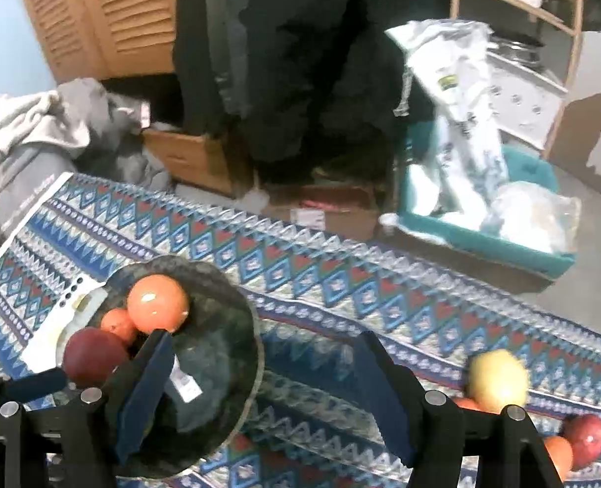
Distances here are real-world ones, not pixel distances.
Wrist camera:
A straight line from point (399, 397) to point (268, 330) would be 0.238 m long.
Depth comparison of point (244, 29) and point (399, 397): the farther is point (244, 29).
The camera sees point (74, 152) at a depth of 0.500 m.
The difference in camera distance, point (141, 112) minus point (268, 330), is 0.511 m.
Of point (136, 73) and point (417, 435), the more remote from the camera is point (136, 73).
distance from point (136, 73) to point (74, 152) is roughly 0.307 m
